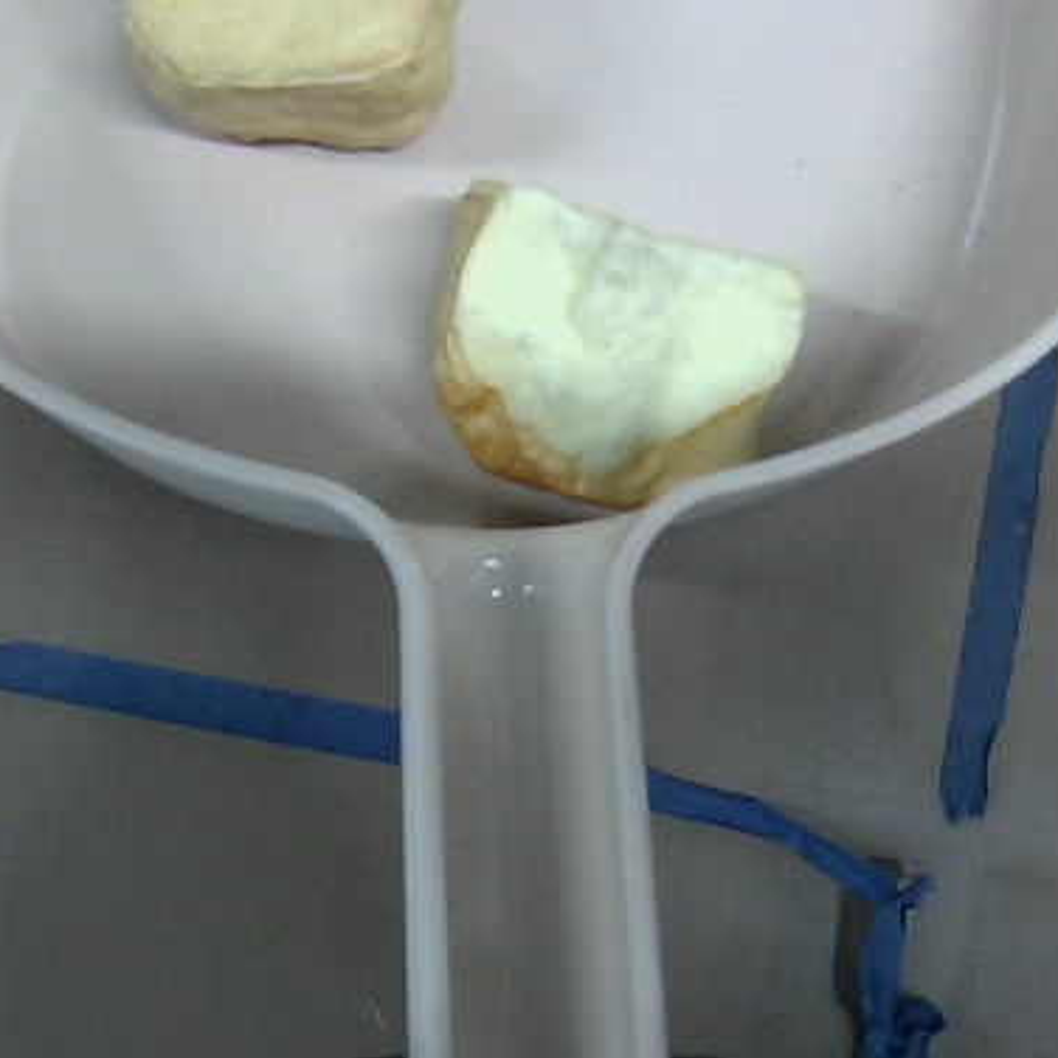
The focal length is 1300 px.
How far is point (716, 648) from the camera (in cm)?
24.5
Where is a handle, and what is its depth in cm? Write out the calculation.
Location: (533, 963)
Endpoints: (409, 943), (656, 932)
Size in the image = sqrt((656 - 409)^2 + (943 - 932)^2) = 247 px
Physical size ≈ 2.8 cm
Distance = focal length * physical size / size in the image = 1300 * 2.8 / 247 = 14.7 cm
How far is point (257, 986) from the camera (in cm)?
23.7
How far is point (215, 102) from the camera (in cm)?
21.4
